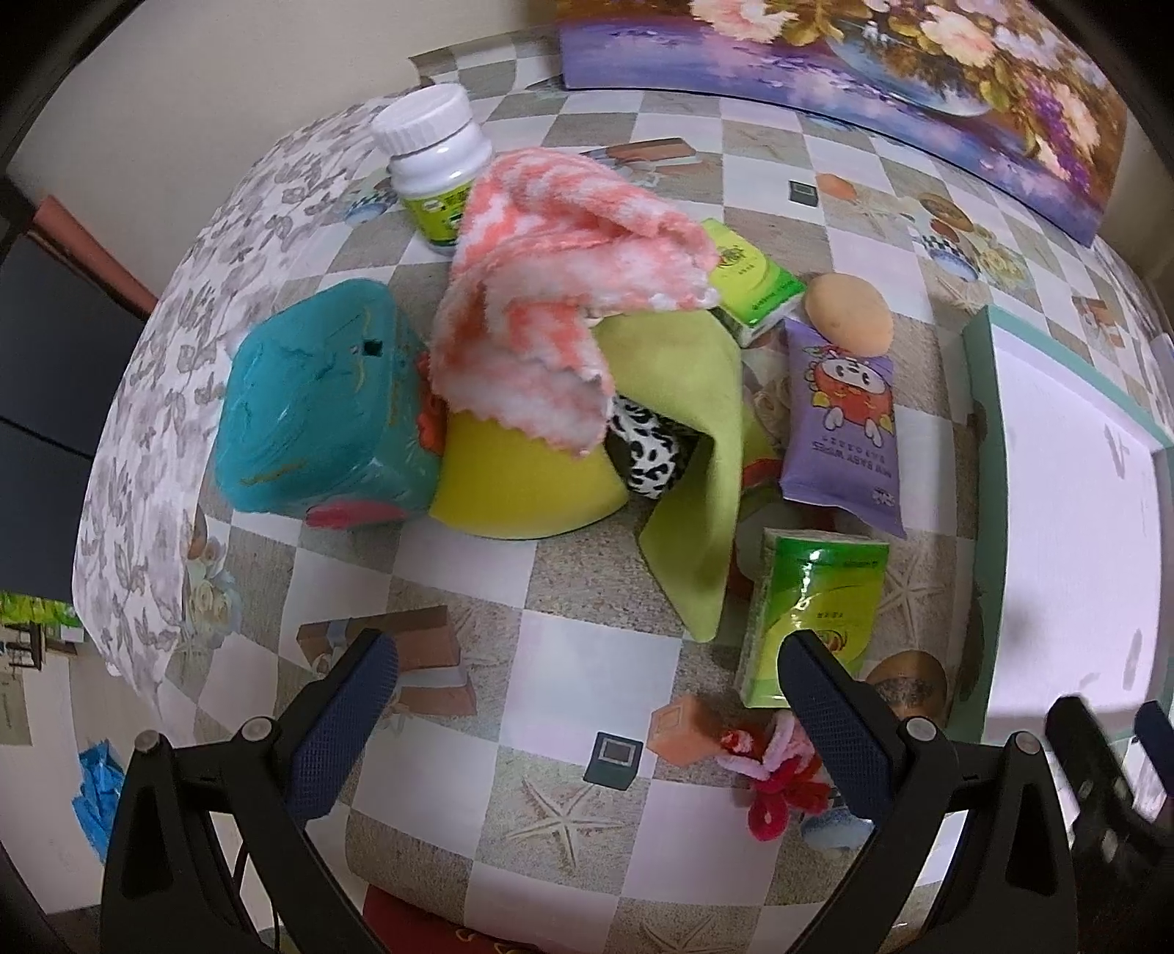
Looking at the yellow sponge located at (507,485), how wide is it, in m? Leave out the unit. 0.039
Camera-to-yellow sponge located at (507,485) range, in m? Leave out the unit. 0.164
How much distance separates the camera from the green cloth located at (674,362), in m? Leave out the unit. 0.152
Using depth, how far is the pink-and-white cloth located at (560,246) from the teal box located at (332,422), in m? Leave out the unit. 0.099
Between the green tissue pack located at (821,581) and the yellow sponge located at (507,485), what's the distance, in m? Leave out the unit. 0.116
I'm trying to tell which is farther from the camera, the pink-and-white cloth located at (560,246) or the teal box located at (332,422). pink-and-white cloth
